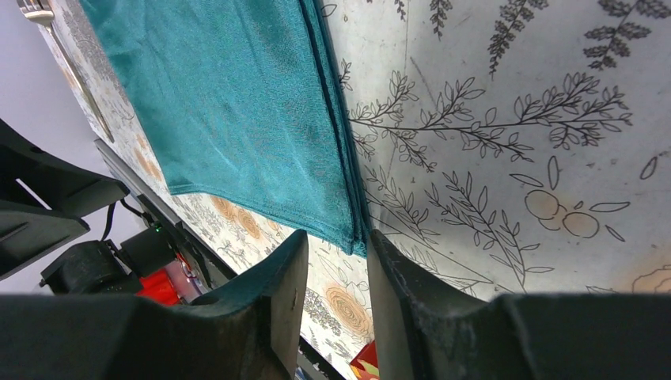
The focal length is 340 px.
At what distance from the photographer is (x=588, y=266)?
9.5 centimetres

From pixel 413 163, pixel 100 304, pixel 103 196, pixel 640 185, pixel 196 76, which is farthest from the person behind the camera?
pixel 103 196

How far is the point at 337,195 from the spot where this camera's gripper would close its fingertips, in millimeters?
19

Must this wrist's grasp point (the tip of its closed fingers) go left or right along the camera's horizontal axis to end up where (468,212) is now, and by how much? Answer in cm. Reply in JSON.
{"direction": "right", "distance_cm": 4.4}

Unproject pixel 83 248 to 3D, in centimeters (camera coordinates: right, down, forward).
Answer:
(-34.1, 7.2, 45.2)

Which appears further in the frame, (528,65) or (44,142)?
(44,142)

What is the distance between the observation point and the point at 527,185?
0.10 metres

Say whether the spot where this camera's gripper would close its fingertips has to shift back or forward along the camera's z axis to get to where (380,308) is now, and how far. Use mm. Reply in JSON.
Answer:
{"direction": "back", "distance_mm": 55}

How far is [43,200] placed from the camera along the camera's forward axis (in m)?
0.29

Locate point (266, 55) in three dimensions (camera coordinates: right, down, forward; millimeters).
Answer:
(-30, -58, 142)

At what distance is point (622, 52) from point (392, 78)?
0.193 feet

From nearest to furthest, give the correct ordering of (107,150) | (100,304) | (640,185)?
(100,304) < (640,185) < (107,150)

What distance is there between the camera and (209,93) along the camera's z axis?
0.664 feet

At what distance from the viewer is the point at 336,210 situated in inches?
6.42

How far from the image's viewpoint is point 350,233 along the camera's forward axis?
0.16 m

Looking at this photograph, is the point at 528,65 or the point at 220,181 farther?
the point at 220,181

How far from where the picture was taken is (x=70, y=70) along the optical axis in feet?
1.59

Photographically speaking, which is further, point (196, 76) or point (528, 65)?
point (196, 76)

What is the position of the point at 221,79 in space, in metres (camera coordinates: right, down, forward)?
(-0.063, -0.062, 0.184)

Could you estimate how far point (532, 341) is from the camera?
31 mm

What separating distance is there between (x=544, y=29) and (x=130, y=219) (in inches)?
34.42

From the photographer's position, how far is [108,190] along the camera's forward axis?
28.2 centimetres

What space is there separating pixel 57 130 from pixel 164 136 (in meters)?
0.49

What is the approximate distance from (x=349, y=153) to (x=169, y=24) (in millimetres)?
140

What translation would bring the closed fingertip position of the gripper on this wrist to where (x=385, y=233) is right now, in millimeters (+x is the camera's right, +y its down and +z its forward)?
(22, 0, 3)

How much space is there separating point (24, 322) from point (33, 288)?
0.90 m

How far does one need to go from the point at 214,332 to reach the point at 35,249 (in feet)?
0.93
